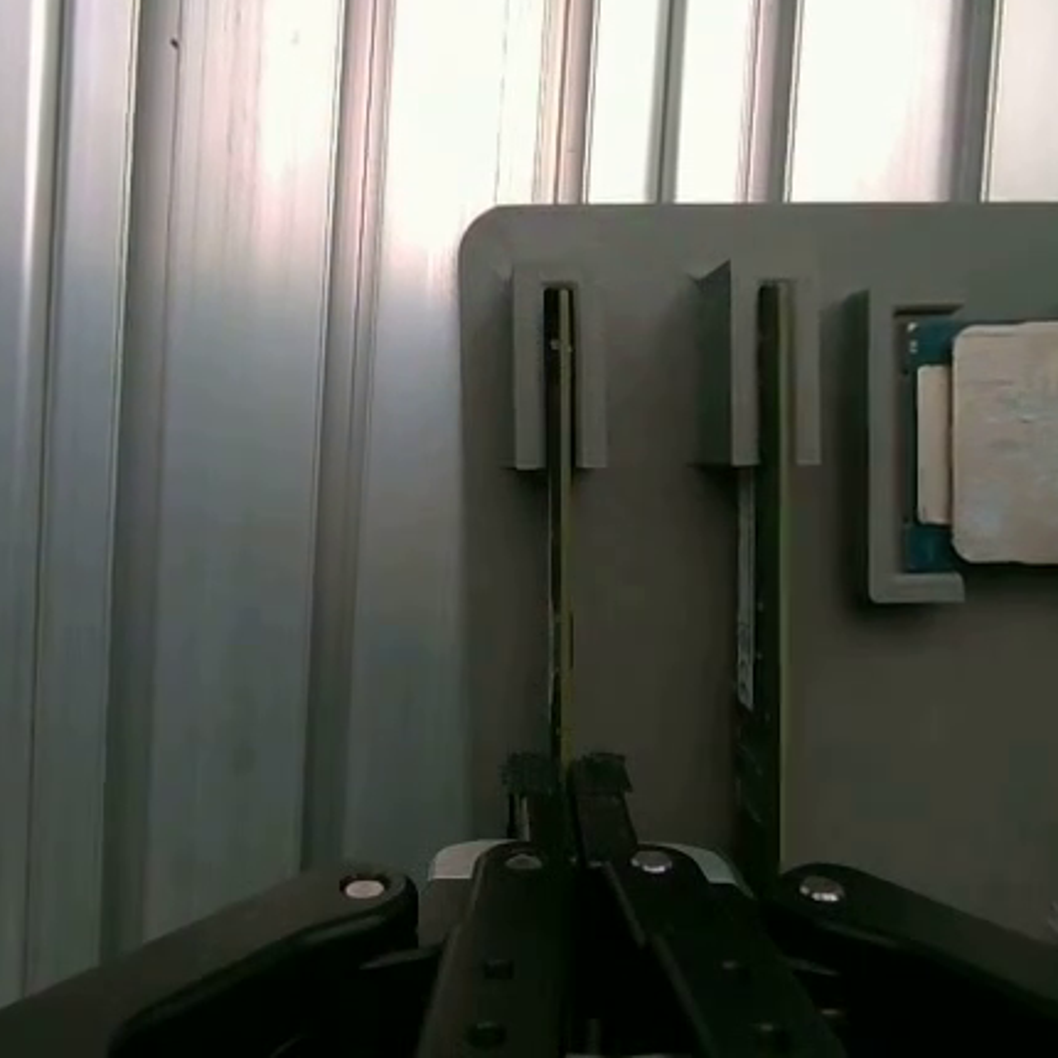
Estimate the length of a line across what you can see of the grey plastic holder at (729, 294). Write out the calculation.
Actual span ~ 3.2 cm
Edge pixels: (760, 269), (760, 461)
Apparent span = 461 - 269 = 192 px
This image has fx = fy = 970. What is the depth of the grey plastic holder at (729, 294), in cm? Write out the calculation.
Distance from the camera = focal length * actual span / apparent span = 970 * 3.2 / 192 = 16.2 cm
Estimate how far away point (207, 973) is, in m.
0.084
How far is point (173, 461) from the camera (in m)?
0.190
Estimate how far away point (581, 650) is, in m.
0.184
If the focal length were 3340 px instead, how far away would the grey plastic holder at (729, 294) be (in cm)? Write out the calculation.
Distance from the camera = focal length * actual span / apparent span = 3340 * 3.2 / 192 = 55.7 cm
